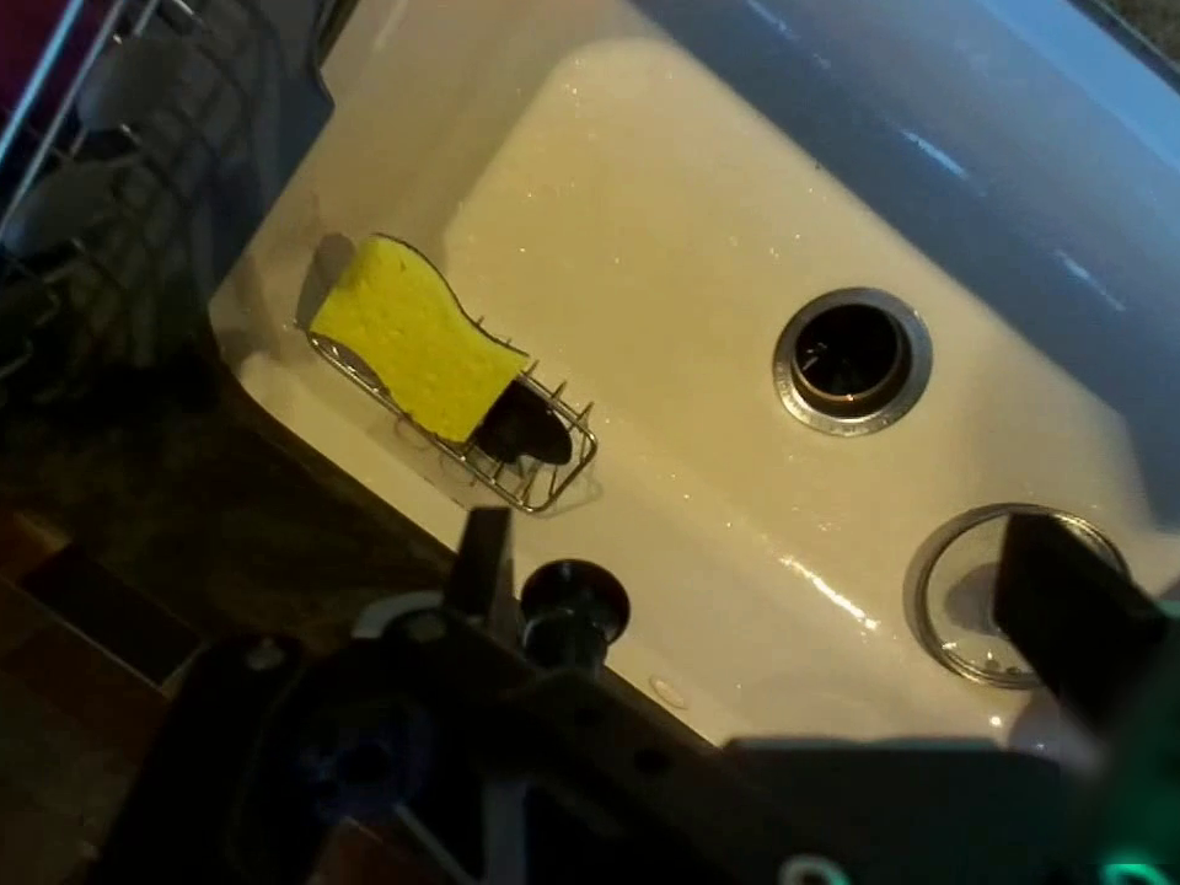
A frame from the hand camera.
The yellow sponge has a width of seven centimetres.
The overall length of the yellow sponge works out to eleven centimetres.
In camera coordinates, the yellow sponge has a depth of fifty-three centimetres.
